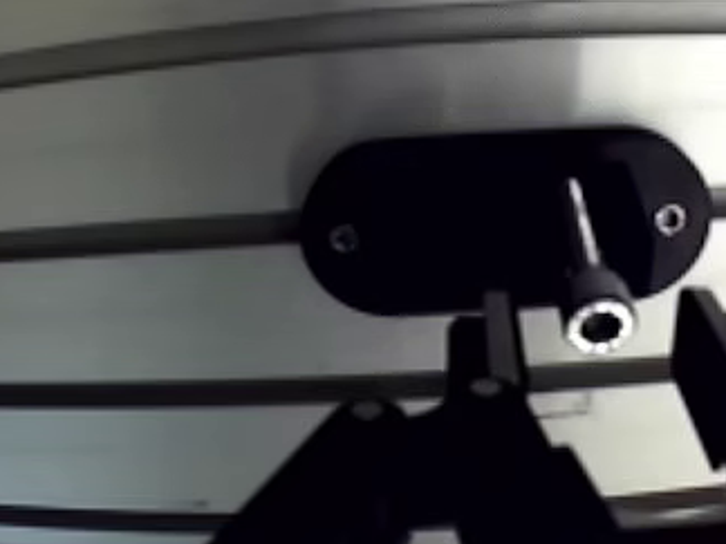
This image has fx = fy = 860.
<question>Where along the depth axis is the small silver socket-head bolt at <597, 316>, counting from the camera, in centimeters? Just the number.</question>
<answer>17.7</answer>
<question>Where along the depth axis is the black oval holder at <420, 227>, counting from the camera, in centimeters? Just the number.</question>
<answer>21.0</answer>
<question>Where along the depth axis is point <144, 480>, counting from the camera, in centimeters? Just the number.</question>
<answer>26.5</answer>
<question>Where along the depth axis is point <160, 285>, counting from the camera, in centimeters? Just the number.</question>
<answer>23.6</answer>
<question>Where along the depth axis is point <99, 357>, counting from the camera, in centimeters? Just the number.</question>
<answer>24.7</answer>
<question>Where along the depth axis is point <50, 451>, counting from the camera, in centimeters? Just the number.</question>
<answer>26.4</answer>
